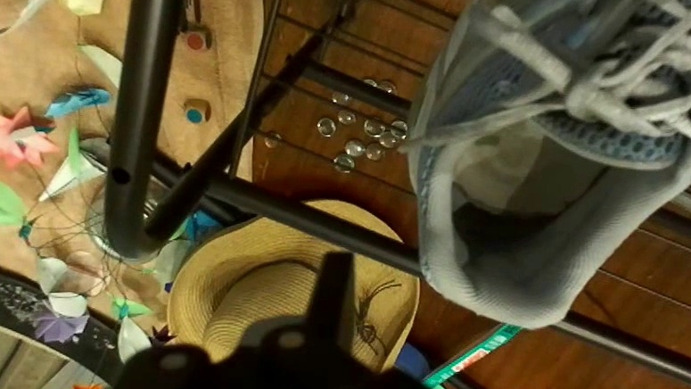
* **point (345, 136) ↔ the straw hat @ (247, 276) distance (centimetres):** 20.0
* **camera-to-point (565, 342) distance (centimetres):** 74.8
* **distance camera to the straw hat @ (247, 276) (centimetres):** 75.0
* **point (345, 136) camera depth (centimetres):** 68.3
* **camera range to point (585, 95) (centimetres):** 15.3
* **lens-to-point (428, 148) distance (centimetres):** 22.3
